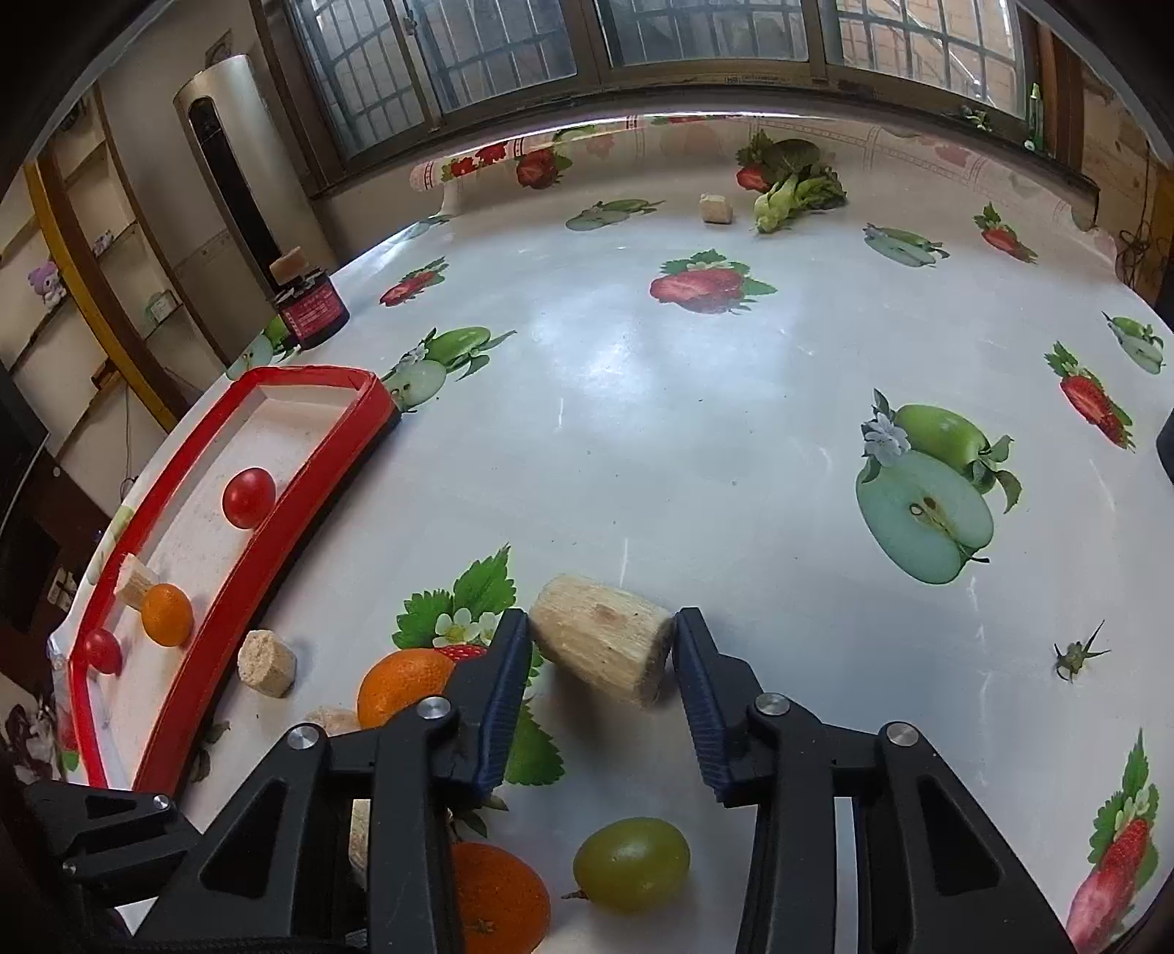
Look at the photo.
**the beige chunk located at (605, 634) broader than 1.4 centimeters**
Yes

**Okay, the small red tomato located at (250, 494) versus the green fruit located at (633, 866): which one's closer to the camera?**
green fruit

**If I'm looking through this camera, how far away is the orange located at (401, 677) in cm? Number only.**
10.6

